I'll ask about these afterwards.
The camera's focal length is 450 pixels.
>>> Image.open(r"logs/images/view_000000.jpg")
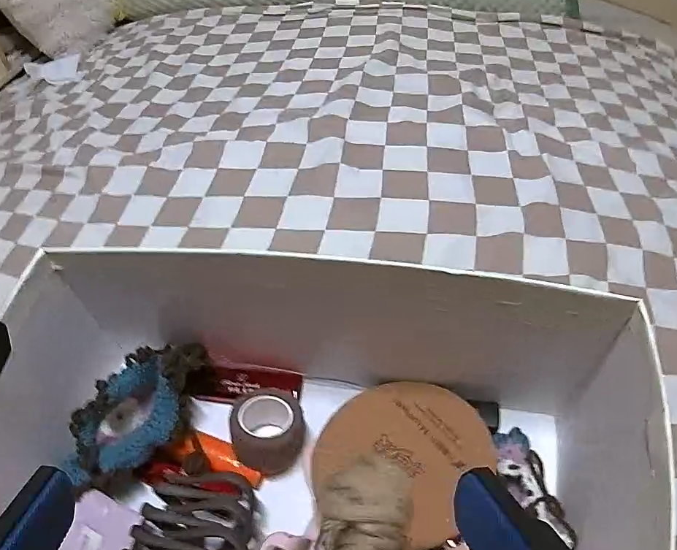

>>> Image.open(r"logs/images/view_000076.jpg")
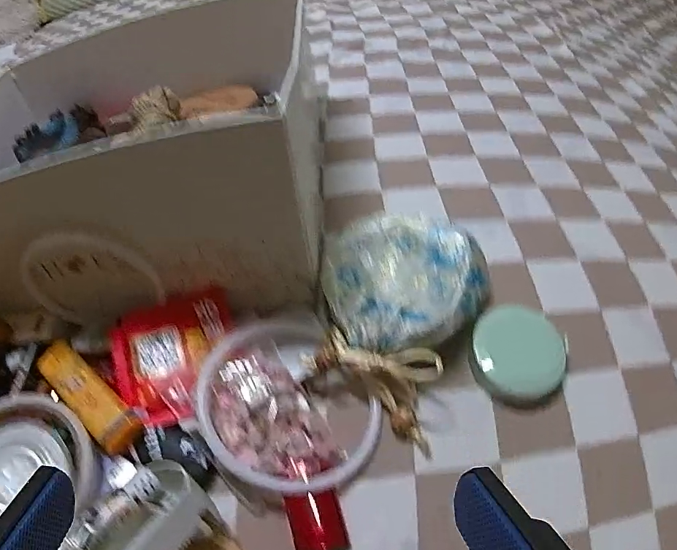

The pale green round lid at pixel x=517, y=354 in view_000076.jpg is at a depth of 8 inches.
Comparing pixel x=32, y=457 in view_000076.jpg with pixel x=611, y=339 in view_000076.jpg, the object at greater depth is pixel x=611, y=339 in view_000076.jpg.
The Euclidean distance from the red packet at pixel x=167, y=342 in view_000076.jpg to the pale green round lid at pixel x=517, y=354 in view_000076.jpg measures 7 inches.
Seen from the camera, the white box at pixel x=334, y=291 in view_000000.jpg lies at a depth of 8 inches.
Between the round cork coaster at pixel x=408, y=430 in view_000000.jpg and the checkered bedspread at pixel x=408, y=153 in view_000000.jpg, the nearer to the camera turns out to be the round cork coaster.
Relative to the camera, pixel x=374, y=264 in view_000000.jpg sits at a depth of 7 inches.
